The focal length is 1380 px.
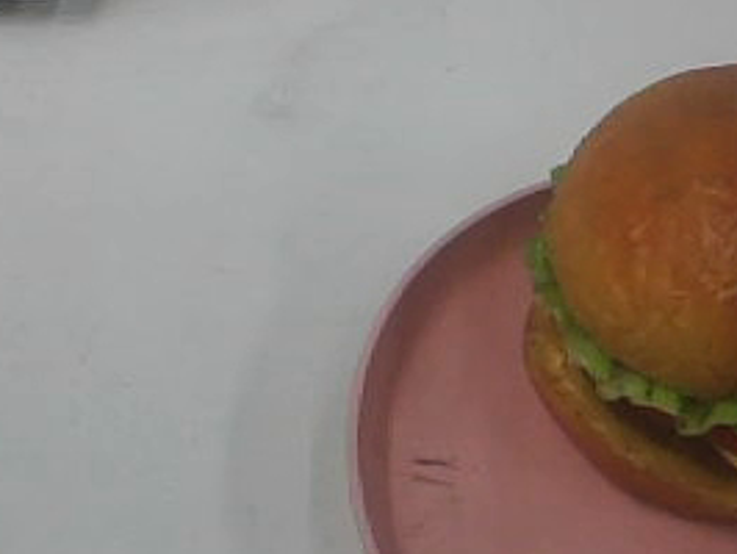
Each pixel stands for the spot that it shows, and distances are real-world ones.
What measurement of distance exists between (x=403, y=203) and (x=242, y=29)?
0.109 metres

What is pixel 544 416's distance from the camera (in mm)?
406

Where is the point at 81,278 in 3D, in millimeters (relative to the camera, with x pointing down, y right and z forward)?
(0, -94, 451)

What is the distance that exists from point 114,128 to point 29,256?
2.50 inches

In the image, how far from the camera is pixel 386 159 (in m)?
0.484

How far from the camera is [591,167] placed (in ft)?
1.194

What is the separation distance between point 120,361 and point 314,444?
6.8cm

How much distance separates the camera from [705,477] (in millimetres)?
363

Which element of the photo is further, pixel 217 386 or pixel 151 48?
pixel 151 48

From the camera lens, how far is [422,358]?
41.1 cm

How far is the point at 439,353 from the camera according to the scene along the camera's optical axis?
1.355ft

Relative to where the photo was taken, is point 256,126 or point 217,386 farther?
point 256,126

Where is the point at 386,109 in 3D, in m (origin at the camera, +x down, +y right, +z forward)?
(-0.061, 0.007, 0.500)

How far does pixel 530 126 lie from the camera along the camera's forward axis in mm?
496

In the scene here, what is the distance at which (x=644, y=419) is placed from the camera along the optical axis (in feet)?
1.184

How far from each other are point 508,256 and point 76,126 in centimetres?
17.0

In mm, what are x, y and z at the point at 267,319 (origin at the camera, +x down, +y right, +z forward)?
(14, -32, 440)

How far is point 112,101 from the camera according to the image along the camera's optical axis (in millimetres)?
504

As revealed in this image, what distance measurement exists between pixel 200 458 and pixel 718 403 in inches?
5.97

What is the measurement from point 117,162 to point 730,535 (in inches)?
9.47
